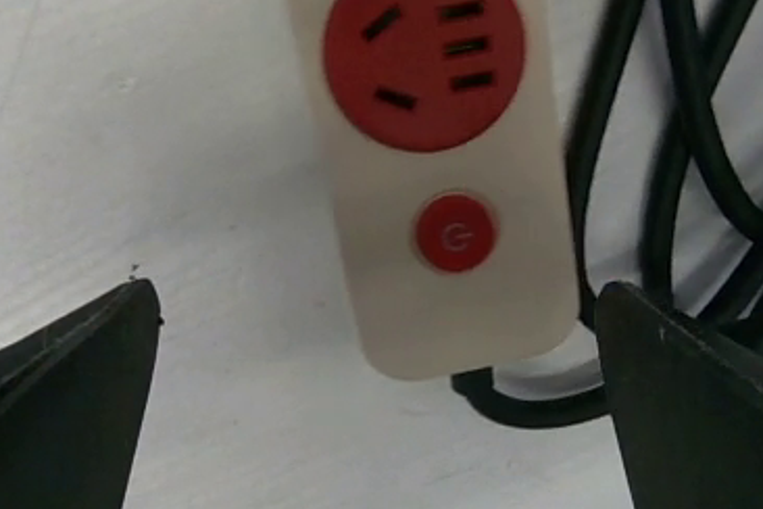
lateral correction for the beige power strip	right
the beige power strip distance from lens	176 millimeters
